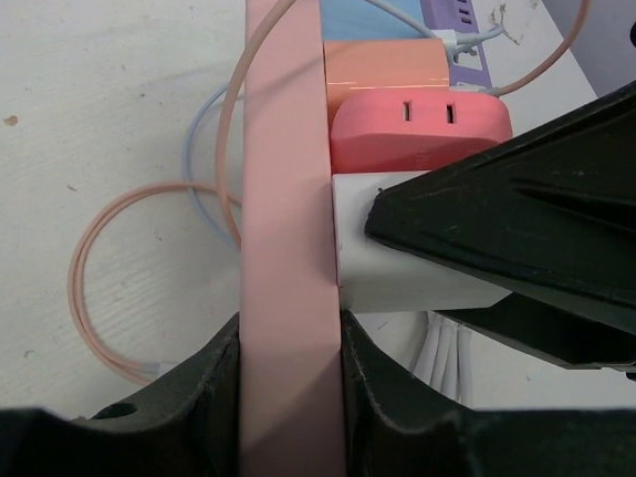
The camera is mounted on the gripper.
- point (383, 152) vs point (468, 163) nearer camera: point (468, 163)
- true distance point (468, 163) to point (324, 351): 59 millimeters
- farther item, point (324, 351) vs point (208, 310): point (208, 310)
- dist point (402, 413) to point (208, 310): 199 millimeters
